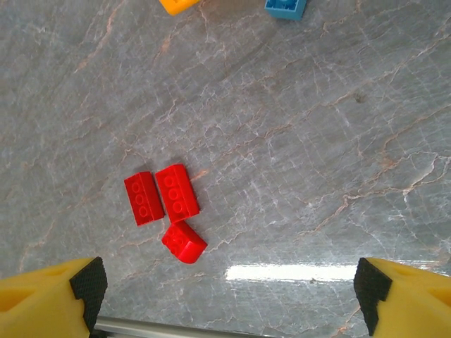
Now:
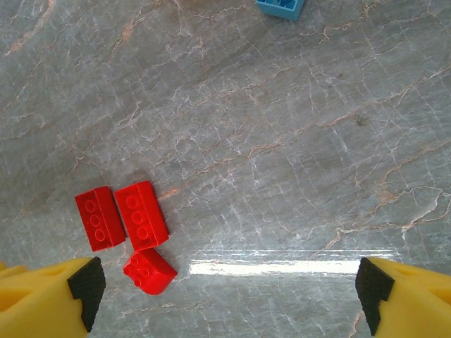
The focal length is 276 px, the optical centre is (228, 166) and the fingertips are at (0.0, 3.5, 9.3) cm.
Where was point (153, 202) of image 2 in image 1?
[186, 182]
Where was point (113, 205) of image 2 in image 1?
[154, 187]
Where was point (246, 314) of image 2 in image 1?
[267, 279]
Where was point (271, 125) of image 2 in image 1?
[283, 109]
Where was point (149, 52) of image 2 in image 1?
[183, 58]
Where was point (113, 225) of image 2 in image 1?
[154, 203]
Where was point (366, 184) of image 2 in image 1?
[367, 154]
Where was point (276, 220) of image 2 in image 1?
[290, 191]
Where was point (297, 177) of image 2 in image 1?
[307, 152]
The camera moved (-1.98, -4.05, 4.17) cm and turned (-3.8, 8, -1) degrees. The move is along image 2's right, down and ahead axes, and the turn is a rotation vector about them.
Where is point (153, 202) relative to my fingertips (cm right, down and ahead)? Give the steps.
Match in image 1: (186, 182)
Lens distortion: small
Corrected for the turn = (186, 182) rotated by (3.8, -8, 1) degrees = (145, 163)
Shift in y = 163 - 202 = -39 px
Pixels from centre = 163 - 166 = -3 px
Depth = (focal length × move down - pixels from centre × move ahead) / shift = (276 × (-4.05) - (-3) × 4.17) / (-39) = (-1117.8 - (-12.51)) / (-39) = -1105.29 / (-39) = 28.3 cm
Right of the camera = (x - centre x) × depth / focal length = (153 - 228) × 28.3 / 276 = -7.7 cm
Down from the camera = (y - centre y) × depth / focal length = (202 - 166) × 28.3 / 276 = 3.7 cm
Offset = (right, down, depth) - fingertips = (-7.7, 3.7, 28.3) - (0.0, 3.5, 9.3) = (-7.7, 0.2, 19.0) cm
Between the fingers? no
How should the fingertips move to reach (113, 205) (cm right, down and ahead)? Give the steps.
Match in image 1: (154, 187)
Lens distortion: small
Corrected for the turn = (154, 187) rotated by (3.8, -8, 1) degrees = (111, 168)
Shift in y = 168 - 205 = -37 px
Pixels from centre = 168 - 166 = 2 px
Depth = (focal length × move down - pixels from centre × move ahead) / shift = (276 × (-4.05) - 2 × 4.17) / (-37) = (-1117.8 - 8.34) / (-37) = -1126.14 / (-37) = 30.4 cm
Right of the camera = (x - centre x) × depth / focal length = (113 - 228) × 30.4 / 276 = -12.7 cm
Down from the camera = (y - centre y) × depth / focal length = (205 - 166) × 30.4 / 276 = 4.3 cm
Offset = (right, down, depth) - fingertips = (-12.7, 4.3, 30.4) - (0.0, 3.5, 9.3) = (-12.7, 0.8, 21.1) cm
Between the fingers? no
